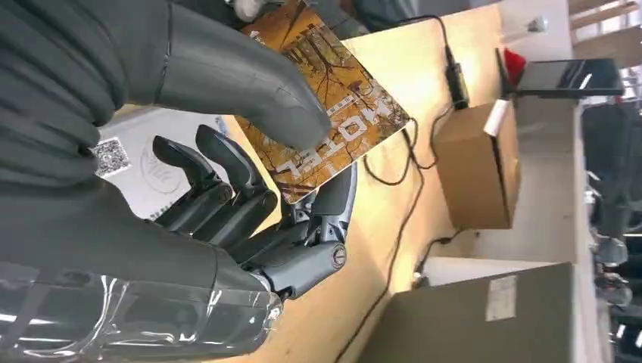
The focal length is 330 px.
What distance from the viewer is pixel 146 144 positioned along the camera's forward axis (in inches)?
9.39

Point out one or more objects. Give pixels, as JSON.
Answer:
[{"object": "QR code", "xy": [113, 156]}, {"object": "card", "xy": [332, 113]}]
